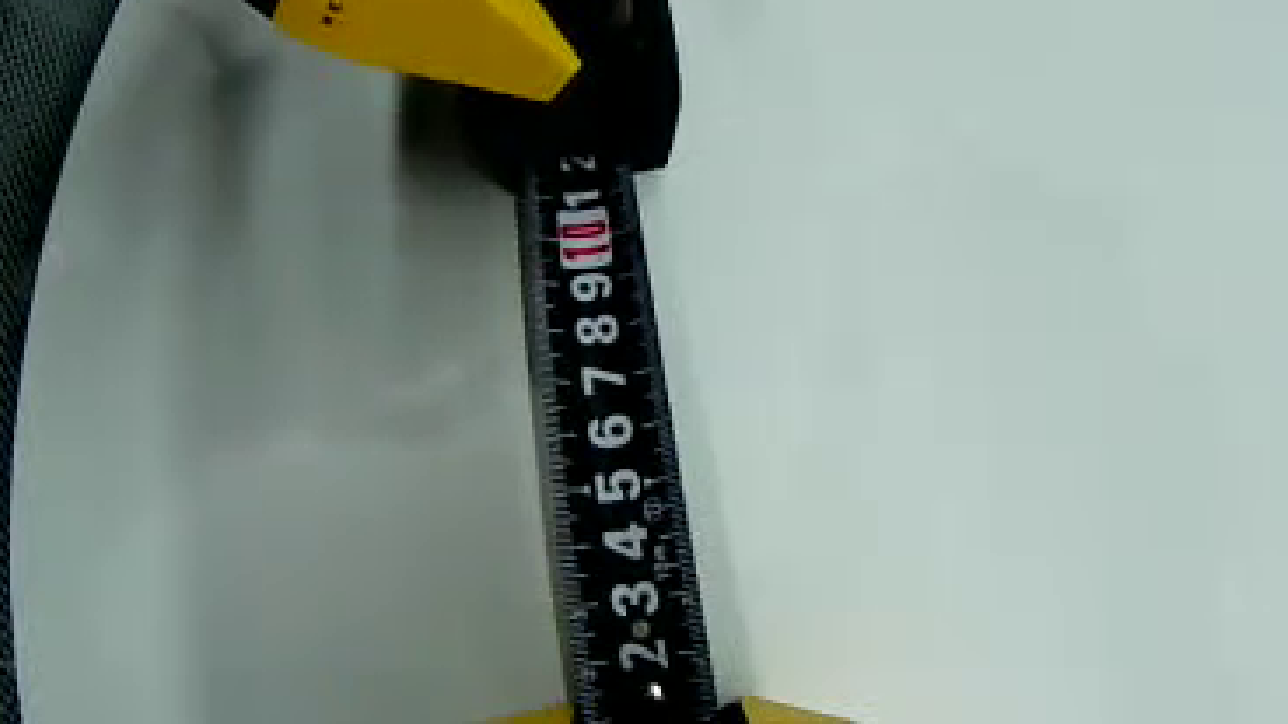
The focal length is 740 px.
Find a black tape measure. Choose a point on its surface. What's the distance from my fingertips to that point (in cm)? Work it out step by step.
Where the fingertips would meet: pixel (687, 694), depth ≈ 12.5 cm
Black tape measure: pixel (628, 592), depth ≈ 11.6 cm
Ahead = object depth - fingertip depth = 11.6 - 12.5 = -0.9 cm
Right of the fingertips ≈ -1.0 cm
Down from the fingertips ≈ -2.3 cm
Total distance = √(ahead² + right² + down²) = √((-0.9)² + (-1.0)² + (-2.3)²) = 2.7 cm
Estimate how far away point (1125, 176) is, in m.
0.159
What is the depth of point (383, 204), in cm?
16.6
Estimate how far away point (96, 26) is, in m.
0.212
